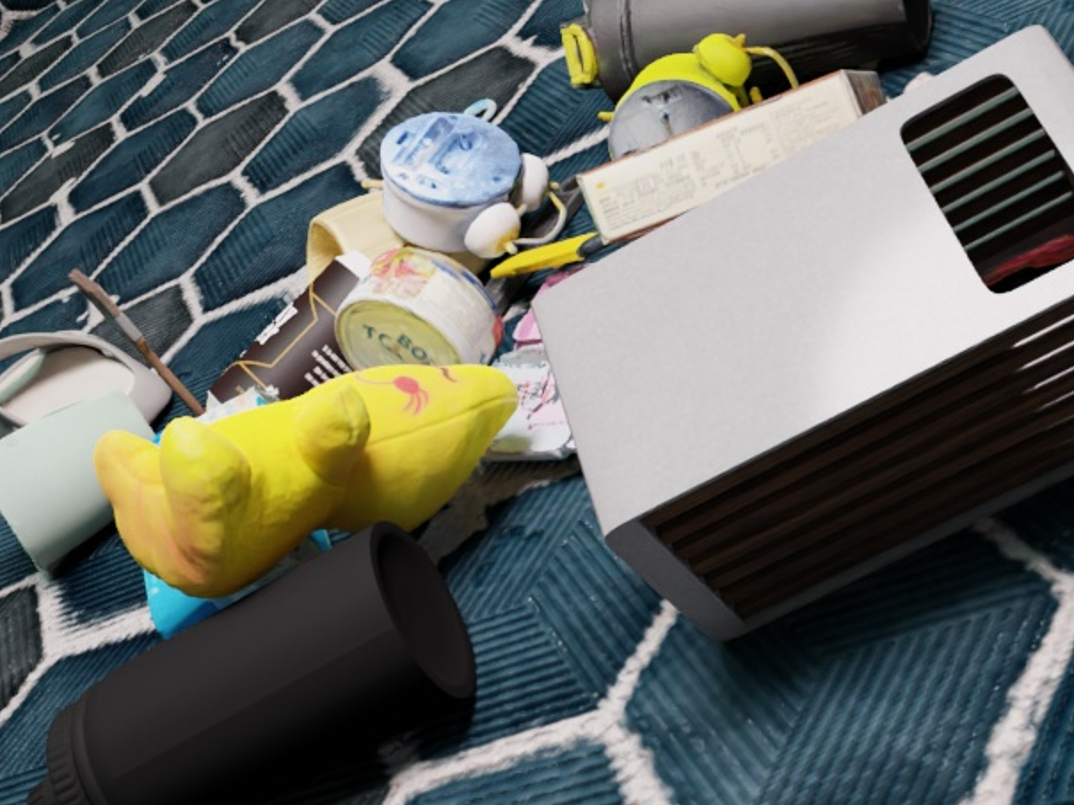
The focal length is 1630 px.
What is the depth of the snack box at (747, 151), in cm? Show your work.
Opposite edges: (589, 214), (883, 96)
Real size across the view ≈ 16.6 cm
Size in pixels = √((883 − 589)² + (214 − 96)²) = 317 px
Distance from the camera = focal length × real size / size in pixels = 1630 × 16.6 / 317 = 85.4 cm
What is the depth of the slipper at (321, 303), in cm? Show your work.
Opposite edges: (373, 181), (224, 414)
Real size across the view ≈ 18.0 cm
Size in pixels = √((373 − 224)² + (414 − 181)²) = 277 px
Distance from the camera = focal length × real size / size in pixels = 1630 × 18.0 / 277 = 105.9 cm
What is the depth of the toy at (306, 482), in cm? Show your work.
Opposite edges: (107, 501), (518, 399)
Real size across the view ≈ 20.4 cm
Size in pixels = √((518 − 107)² + (501 − 399)²) = 423 px
Distance from the camera = focal length × real size / size in pixels = 1630 × 20.4 / 423 = 78.6 cm
